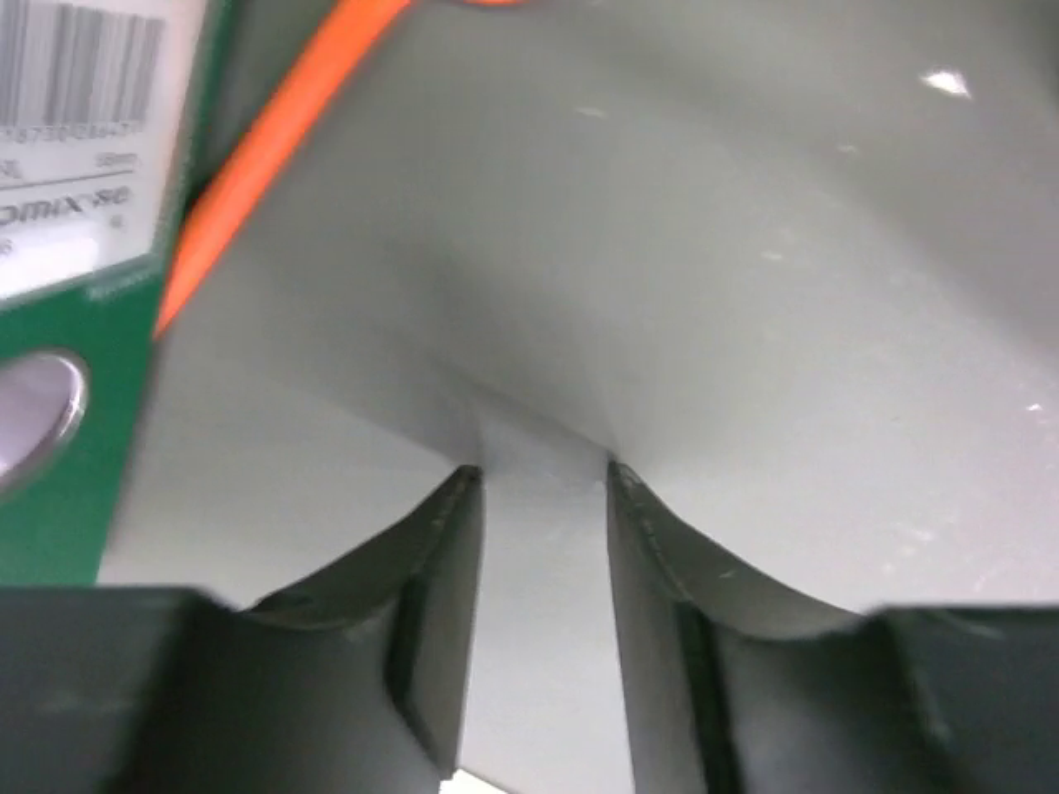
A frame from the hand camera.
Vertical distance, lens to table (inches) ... 5
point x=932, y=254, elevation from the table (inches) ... 0
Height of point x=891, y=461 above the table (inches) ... 0
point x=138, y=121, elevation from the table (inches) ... 1
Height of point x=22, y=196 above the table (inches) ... 2
